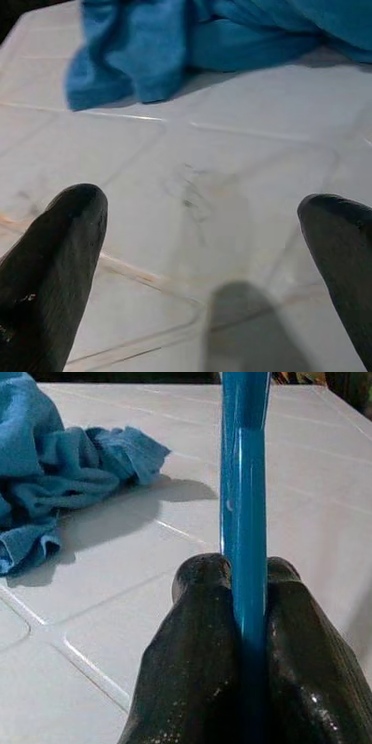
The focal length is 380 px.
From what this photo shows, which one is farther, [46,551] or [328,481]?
[328,481]

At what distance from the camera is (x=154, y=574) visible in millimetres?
209

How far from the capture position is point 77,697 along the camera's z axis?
14.5cm

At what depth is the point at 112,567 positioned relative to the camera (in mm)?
215

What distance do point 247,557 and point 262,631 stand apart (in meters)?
0.014

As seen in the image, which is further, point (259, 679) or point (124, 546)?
point (124, 546)

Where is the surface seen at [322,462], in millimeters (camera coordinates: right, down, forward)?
(131, -91, 357)

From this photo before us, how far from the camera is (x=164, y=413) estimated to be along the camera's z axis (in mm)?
545

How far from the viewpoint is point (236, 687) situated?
0.192ft

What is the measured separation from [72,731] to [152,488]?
20.6 centimetres

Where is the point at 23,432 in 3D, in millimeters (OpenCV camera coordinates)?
(-99, -77, 243)

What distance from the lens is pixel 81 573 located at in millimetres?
212

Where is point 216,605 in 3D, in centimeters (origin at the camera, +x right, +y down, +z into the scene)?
(0.6, 0.9, 6.8)

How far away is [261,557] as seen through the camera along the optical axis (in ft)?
0.231

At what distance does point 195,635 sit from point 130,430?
0.251m

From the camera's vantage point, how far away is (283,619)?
6.5 centimetres

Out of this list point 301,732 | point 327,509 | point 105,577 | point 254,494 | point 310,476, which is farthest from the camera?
point 310,476

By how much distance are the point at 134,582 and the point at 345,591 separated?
0.111 meters

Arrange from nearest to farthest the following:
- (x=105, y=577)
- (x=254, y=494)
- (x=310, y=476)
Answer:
(x=254, y=494) → (x=105, y=577) → (x=310, y=476)

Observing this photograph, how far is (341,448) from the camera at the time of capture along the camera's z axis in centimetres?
39.0

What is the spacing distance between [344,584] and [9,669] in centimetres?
16.4

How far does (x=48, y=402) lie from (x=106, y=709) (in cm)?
22.8

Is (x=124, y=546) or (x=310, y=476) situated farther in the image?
(x=310, y=476)
